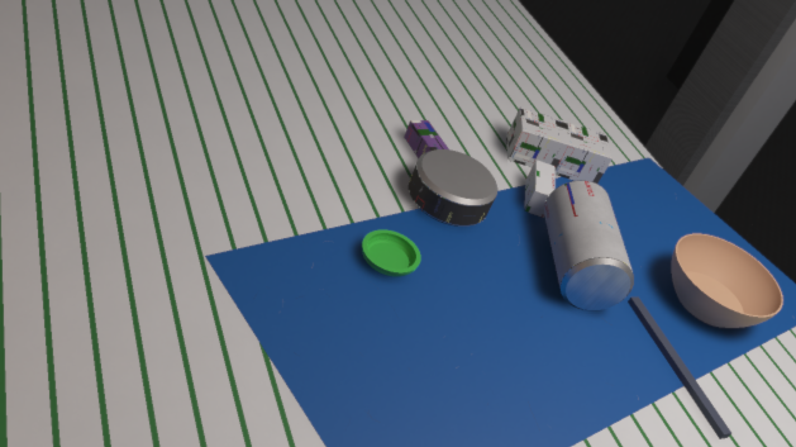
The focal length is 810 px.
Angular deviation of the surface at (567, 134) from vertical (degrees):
90 deg
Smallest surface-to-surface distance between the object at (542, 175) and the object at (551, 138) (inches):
1.1 inches
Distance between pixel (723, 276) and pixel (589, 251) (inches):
8.4 inches
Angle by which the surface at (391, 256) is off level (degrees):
0 deg
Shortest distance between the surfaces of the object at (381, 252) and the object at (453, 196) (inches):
2.2 inches
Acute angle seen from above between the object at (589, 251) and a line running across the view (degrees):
90 deg
